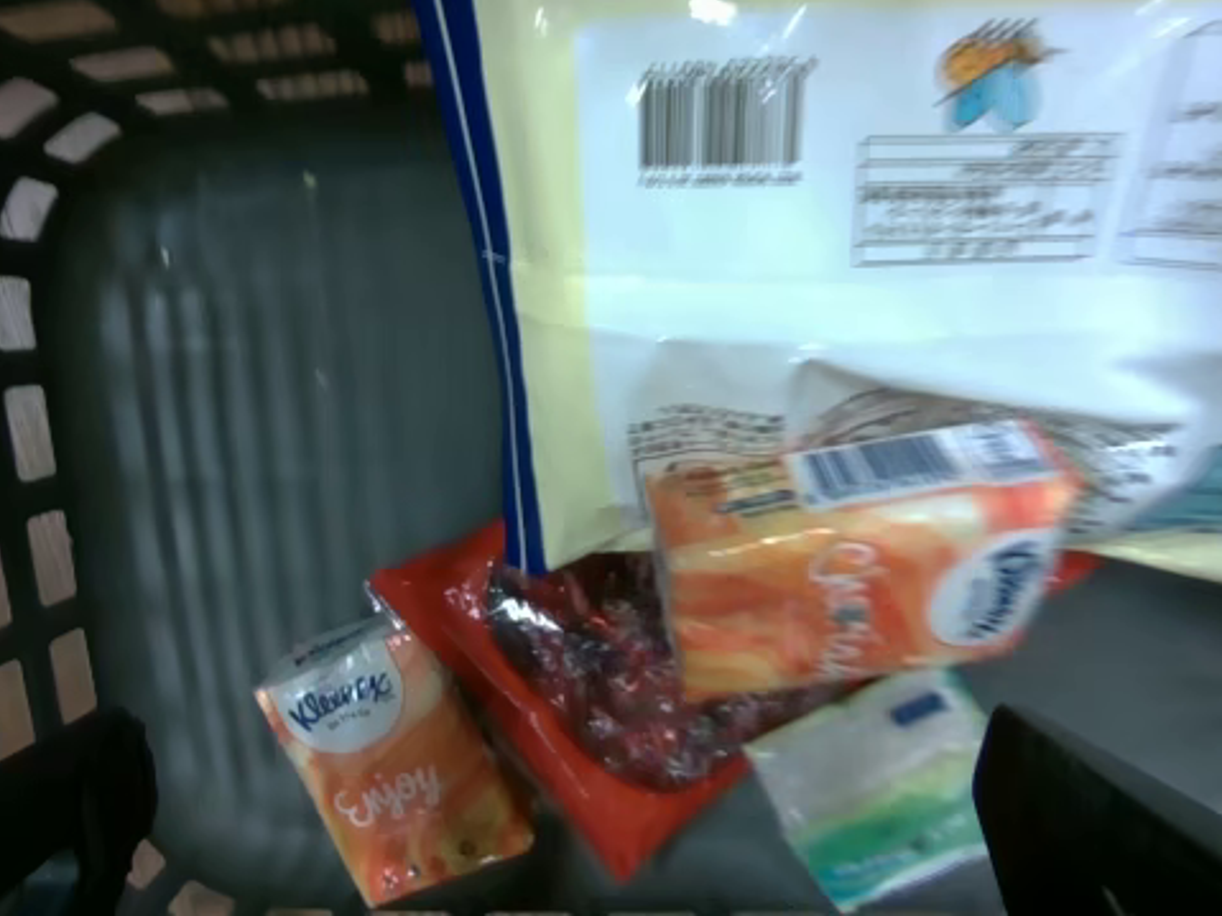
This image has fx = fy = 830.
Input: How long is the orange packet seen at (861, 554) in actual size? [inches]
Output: The length of the orange packet seen at (861, 554) is about 2.9 inches.
